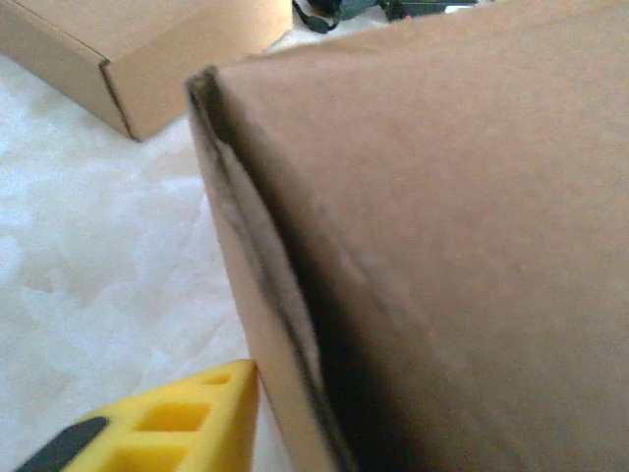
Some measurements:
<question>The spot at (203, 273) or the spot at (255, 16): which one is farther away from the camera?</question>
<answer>the spot at (255, 16)</answer>
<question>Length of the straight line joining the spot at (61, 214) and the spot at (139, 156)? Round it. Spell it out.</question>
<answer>five centimetres</answer>
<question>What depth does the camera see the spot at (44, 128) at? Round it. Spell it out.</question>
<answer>twenty-two centimetres</answer>
